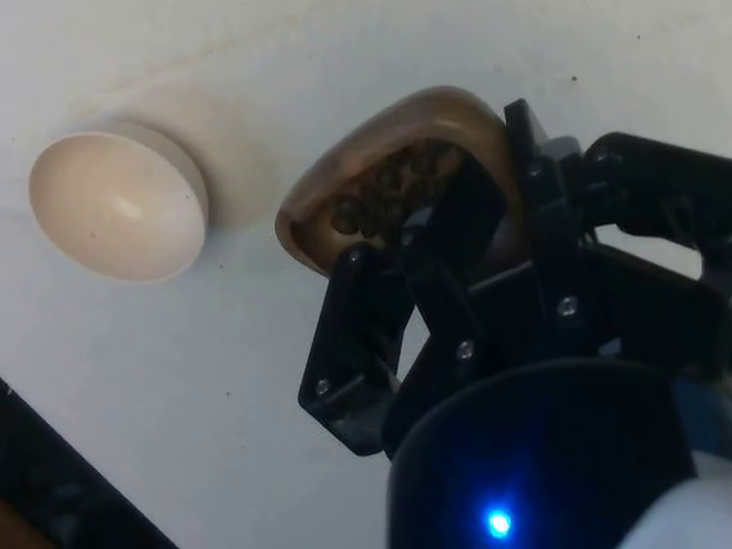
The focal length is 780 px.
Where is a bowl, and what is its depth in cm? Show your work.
Location: (118, 196)
Edge pixels: (30, 201), (207, 201)
Size in pixels = 207 - 30 = 177 px
Actual size ≈ 12.0 cm
Distance from the camera = focal length · actual size / size in pixels = 780 · 12.0 / 177 = 52.9 cm
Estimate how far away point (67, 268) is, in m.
0.625
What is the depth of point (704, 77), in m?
0.483
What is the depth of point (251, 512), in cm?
78.7
